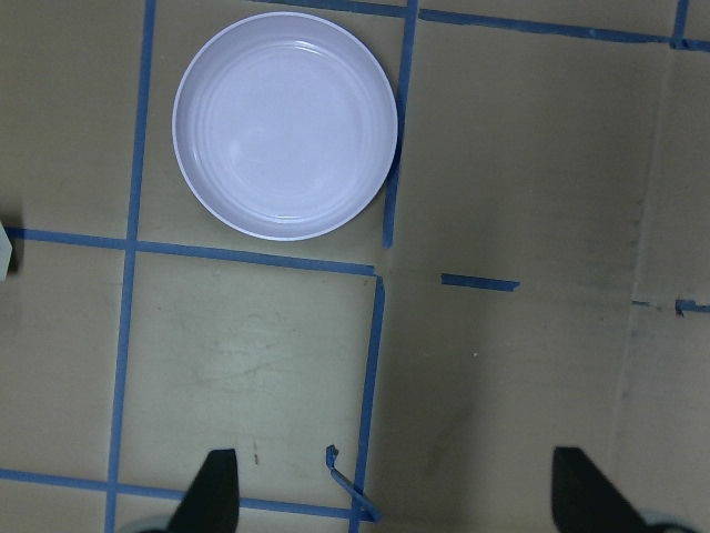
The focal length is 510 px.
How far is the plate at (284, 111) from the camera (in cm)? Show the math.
Physical size: about 20.1 cm
Opposite edges: (172, 126), (396, 126)
Size in pixels = 396 - 172 = 224 px
Depth = focal length * physical size / size in pixels = 510 * 20.1 / 224 = 45.8 cm
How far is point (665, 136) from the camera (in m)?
0.479
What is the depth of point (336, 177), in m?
0.479
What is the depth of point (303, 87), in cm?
47.2
